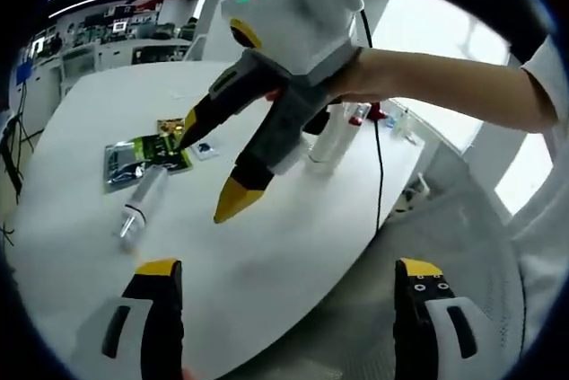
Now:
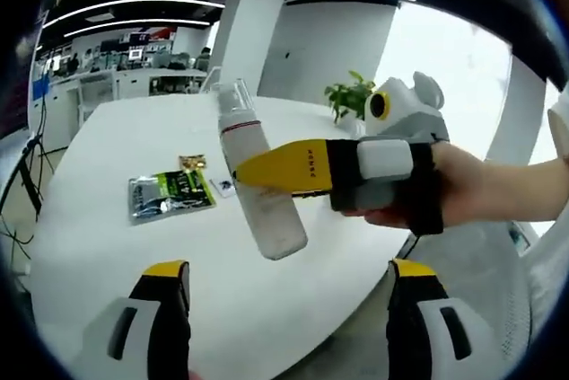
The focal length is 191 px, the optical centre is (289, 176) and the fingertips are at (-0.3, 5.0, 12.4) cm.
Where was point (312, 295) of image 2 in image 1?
[295, 264]
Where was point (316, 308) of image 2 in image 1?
[300, 281]
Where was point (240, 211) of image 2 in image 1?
[219, 174]
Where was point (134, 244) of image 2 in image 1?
[110, 212]
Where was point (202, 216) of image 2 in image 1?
[178, 179]
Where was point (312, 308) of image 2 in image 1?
[296, 281]
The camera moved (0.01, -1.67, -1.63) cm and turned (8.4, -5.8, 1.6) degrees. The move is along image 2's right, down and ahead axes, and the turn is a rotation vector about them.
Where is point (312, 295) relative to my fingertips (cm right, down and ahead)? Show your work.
Same point in image 1: (295, 264)
Lens distortion: too large to triangulate
Estimated depth ≈ 21.7 cm
Right of the camera ≈ 3.1 cm
Down from the camera ≈ 15.7 cm
From the fingertips = (right, down, depth) - fingertips = (3.1, 15.7, 21.7) - (-0.3, 5.0, 12.4) = (3.4, 10.7, 9.3) cm
Is that point where the fingertips would close? no
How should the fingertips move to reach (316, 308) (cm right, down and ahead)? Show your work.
Same point in image 1: (300, 281)
Lens distortion: too large to triangulate
Estimated depth ≈ 20.0 cm
Right of the camera ≈ 3.5 cm
Down from the camera ≈ 16.9 cm
From the fingertips = (right, down, depth) - fingertips = (3.5, 16.9, 20.0) - (-0.3, 5.0, 12.4) = (3.8, 11.9, 7.6) cm
Is that point where the fingertips would close? no
